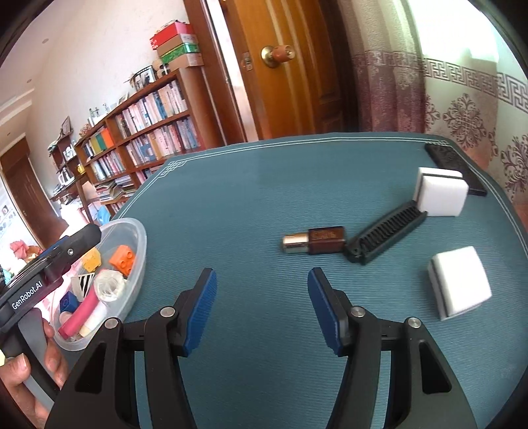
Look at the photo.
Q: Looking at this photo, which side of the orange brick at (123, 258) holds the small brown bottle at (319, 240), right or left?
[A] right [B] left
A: A
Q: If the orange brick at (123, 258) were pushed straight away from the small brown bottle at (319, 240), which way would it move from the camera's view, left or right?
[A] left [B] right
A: A
